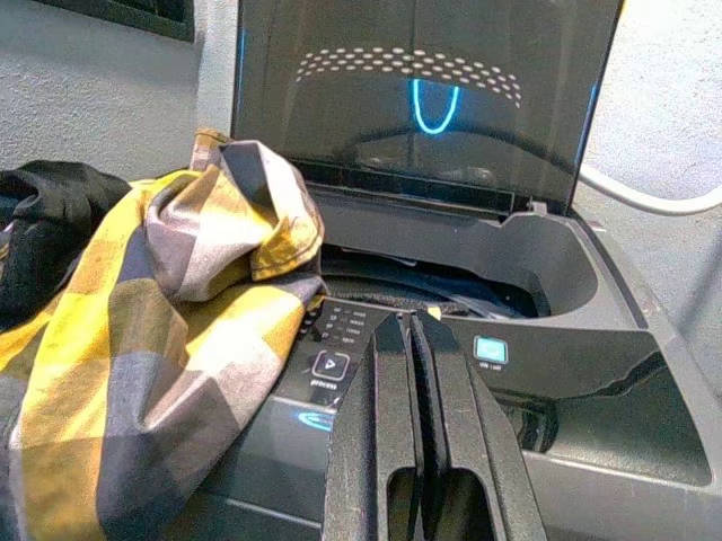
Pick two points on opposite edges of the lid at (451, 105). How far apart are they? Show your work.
Real size: about 42.5 cm
Opposite edges: (236, 105), (593, 105)
Apparent size = 593 - 236 = 357 px
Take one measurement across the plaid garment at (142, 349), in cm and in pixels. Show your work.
Real size: about 8.5 cm
Opposite edges: (65, 289), (242, 427)
Apparent size = sqrt((242 - 65)^2 + (427 - 289)^2) = 224 px
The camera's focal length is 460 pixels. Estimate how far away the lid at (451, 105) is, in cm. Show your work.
Depth = focal length * real size / apparent size = 460 * 42.5 / 357 = 54.8 cm
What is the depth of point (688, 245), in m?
0.664
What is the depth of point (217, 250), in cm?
20.2
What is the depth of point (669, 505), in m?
0.163
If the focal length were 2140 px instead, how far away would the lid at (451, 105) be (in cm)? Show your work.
Depth = focal length * real size / apparent size = 2140 * 42.5 / 357 = 254.8 cm
